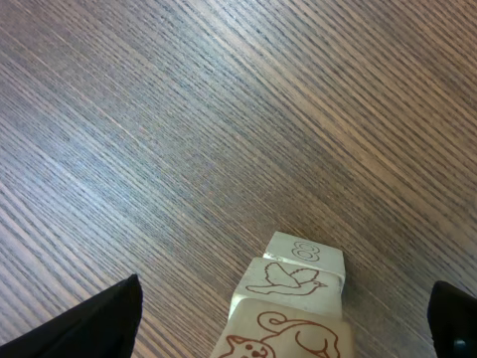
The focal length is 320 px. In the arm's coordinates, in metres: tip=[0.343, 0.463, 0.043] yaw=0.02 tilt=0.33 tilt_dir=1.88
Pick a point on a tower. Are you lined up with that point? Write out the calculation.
Tower: at (290, 296)
Where the gripper would land: (284, 296)
Error right in the picture ~ 0.003 m
Error up in the picture ~ 0.003 m
Picture right, in the arm's axes = (cos(yaw), sin(yaw)) = (cos(0.02), sin(0.02)) = (1.000, 0.020)
Picture up, in the arm's axes = (-sin(yaw), cos(yaw)) = (-0.020, 1.000)
Move = error right * picture right + error up * picture up = 0.003 * (1.000, 0.020) + 0.003 * (-0.020, 1.000) = (0.003, 0.003) m
Goal = tip + move = (0.343, 0.463) + (0.003, 0.003) = (0.346, 0.466) m
Length of the move = sqrt(0.003**2 + 0.003**2) = 0.004 m
Lined up (within 0.02 m)? 0.004 < 0.02, so yes
